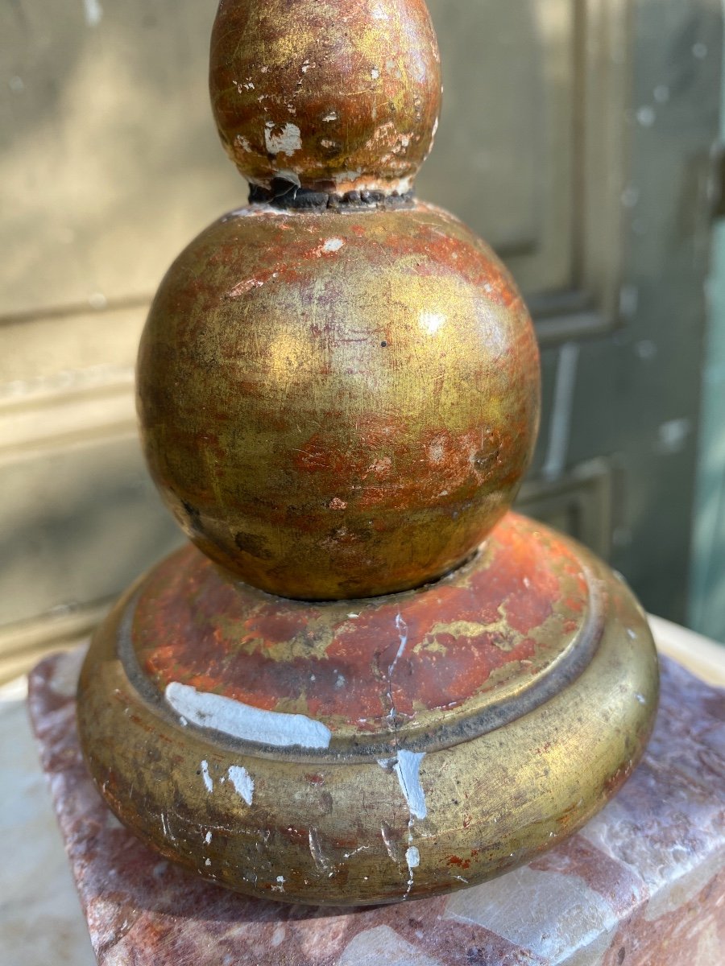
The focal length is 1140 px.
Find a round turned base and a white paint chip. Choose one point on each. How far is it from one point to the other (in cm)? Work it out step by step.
Round turned base: pixel (368, 721), depth ≈ 30.5 cm
White paint chip: pixel (246, 720), depth ≈ 31.0 cm
Offset in the image plane ≈ 3.3 cm
Depth offset = 31.0 - 30.5 = 0.5 cm
Straight-line distance = sqrt(offset in the image plane^2 + depth offset^2) = sqrt(3.3^2 + 0.5^2) = 3.3 cm
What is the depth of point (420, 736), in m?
0.303
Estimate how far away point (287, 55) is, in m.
0.290
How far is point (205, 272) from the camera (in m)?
0.304
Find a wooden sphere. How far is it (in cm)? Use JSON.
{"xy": [338, 395], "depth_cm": 28.7}
